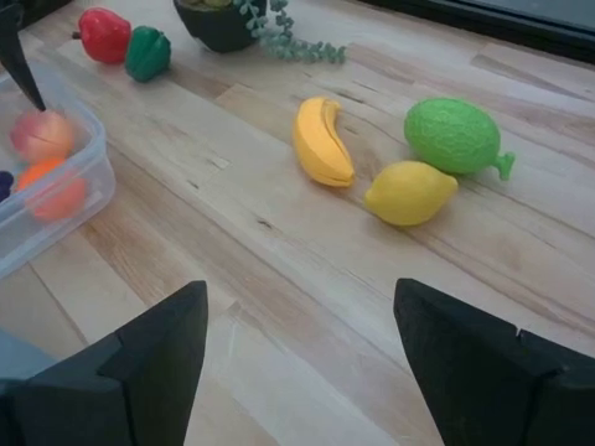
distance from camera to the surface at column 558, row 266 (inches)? 10.4
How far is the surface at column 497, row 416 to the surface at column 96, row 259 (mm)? 300
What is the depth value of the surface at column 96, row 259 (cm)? 30.1
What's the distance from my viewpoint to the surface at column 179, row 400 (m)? 0.079
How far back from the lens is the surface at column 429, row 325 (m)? 0.089
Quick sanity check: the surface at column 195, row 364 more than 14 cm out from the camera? no
